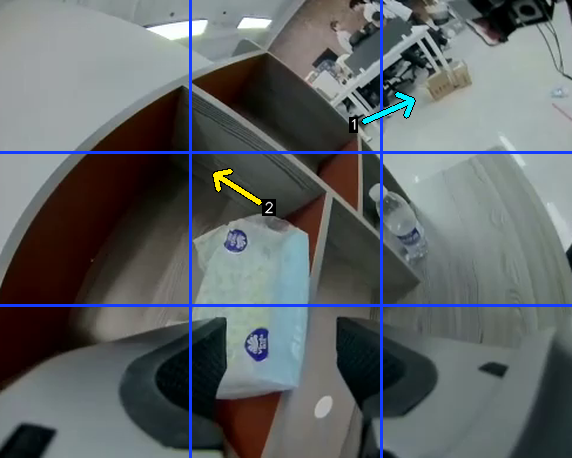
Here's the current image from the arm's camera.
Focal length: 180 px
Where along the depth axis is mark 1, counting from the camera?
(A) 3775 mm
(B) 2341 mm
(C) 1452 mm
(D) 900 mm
B
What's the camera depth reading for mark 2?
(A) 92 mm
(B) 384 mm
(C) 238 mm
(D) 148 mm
C
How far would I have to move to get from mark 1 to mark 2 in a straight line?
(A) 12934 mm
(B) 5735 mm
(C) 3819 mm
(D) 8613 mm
C
